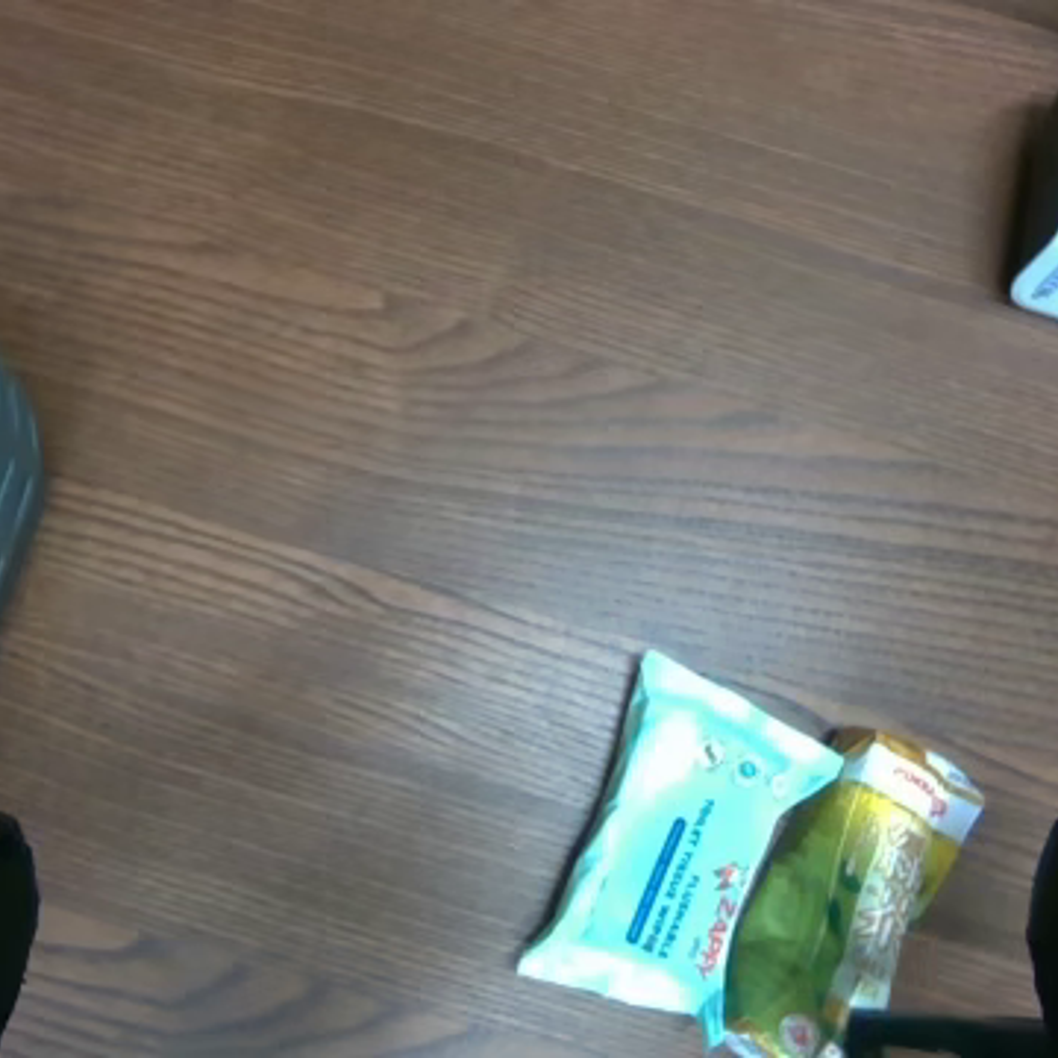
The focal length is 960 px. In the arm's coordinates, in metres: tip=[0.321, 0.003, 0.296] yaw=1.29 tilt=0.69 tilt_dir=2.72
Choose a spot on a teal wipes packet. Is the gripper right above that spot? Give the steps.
Teal wipes packet: at (712, 768)
Spot straight below the gripper: (430, 783)
Offset right in the image ~ 0.109 m
Offset up in the image ~ 0.008 m
Image right, in the arm's axes = (cos(yaw), sin(yaw)) = (cos(1.29), sin(1.29)) = (0.277, 0.961)
Image up, in the arm's axes = (-sin(yaw), cos(yaw)) = (-0.961, 0.277)
Move = offset right * image right + offset up * image up = 0.109 * (0.277, 0.961) + 0.008 * (-0.961, 0.277) = (0.023, 0.107) m
New position = tip + move = (0.321, 0.003) + (0.023, 0.107) = (0.344, 0.110) m
Distance to move = sqrt(0.023**2 + 0.107**2) = 0.109 m
Lined up (within 0.02 m)? 0.109 >= 0.02, so no
